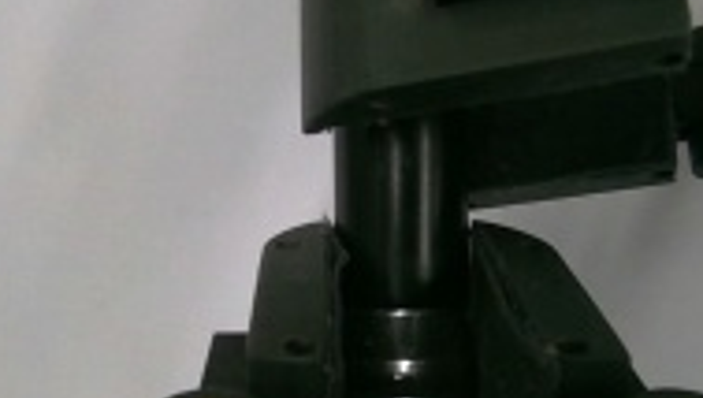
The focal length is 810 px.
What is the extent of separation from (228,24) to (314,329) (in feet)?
0.41

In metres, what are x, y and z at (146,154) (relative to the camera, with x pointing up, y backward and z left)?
(0.010, -0.188, 0.048)

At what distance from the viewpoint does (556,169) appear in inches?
3.69

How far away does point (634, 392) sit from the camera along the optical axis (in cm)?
7.5

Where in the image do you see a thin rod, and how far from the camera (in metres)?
(396, 195), 0.095 metres

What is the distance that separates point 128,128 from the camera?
189 millimetres

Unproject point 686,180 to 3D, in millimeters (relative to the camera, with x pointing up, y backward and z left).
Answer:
(4, -185, -75)

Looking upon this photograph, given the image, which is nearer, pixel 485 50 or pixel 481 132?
pixel 485 50

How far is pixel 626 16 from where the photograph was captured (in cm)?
6.8

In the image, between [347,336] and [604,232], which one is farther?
[604,232]

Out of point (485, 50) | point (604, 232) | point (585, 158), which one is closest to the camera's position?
point (485, 50)

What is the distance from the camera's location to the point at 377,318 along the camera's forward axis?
0.09 metres

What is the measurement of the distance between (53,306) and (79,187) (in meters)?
0.03

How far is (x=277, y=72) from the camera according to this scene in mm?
189

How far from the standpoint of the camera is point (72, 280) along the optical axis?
0.19m

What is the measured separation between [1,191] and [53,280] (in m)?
0.03

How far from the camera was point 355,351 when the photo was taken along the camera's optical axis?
93mm

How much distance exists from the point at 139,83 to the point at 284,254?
107 millimetres
